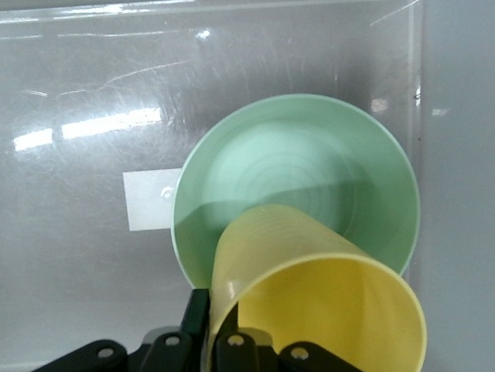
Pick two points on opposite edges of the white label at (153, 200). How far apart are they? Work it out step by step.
True span ≈ 3.6 cm
Opposite edges: (151, 170), (156, 229)
Apparent span = √((156 − 151)² + (229 − 170)²) = 59 px
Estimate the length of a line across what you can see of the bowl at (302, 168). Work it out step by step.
True span ≈ 12.1 cm
Opposite edges: (174, 196), (415, 179)
Apparent span = √((415 − 174)² + (196 − 179)²) = 242 px
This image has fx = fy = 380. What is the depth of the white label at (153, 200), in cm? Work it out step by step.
Depth = focal length × true span ÷ apparent span = 380 × 3.6 ÷ 59 = 23.2 cm
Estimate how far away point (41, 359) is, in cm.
24.8
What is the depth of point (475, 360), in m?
0.214
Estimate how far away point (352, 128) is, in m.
0.202
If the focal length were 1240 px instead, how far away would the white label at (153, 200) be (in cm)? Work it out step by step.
Depth = focal length × true span ÷ apparent span = 1240 × 3.6 ÷ 59 = 75.7 cm
